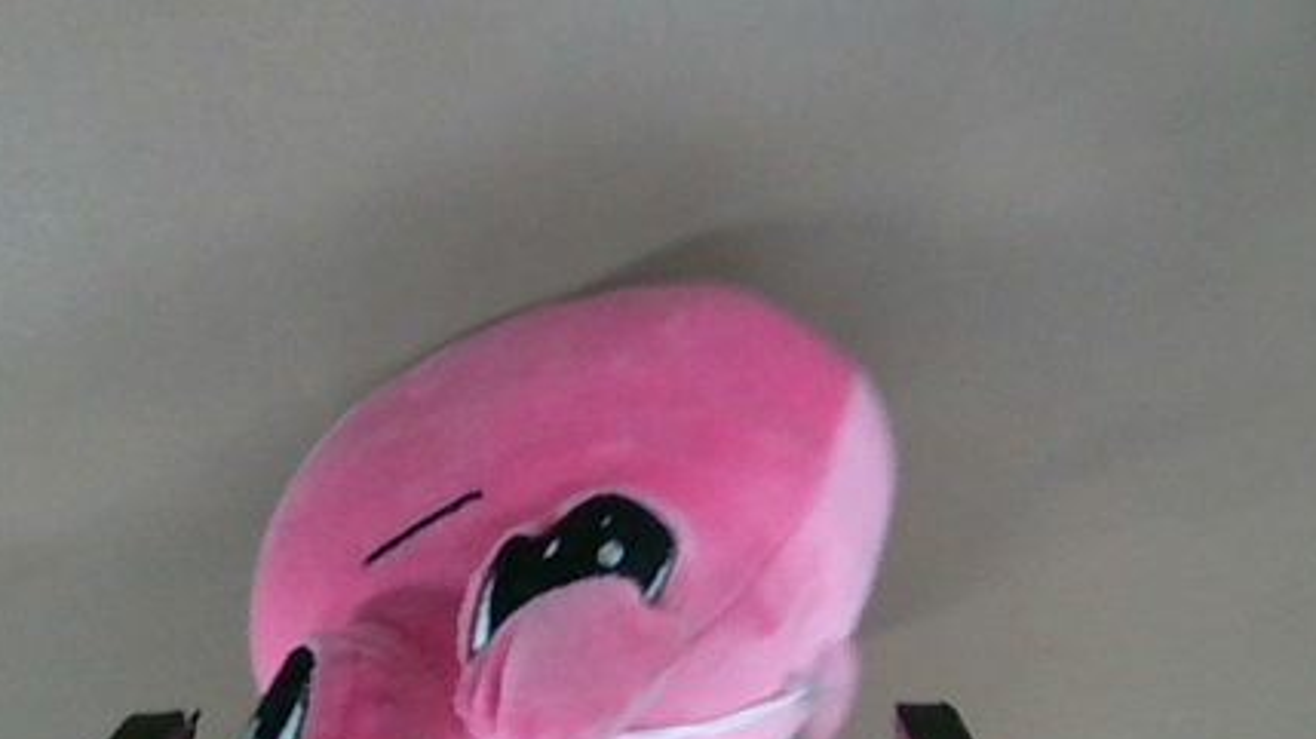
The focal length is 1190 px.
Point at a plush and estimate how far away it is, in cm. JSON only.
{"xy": [565, 574], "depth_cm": 22.2}
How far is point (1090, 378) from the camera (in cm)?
38.6
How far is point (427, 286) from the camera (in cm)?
39.3
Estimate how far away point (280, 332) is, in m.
0.401
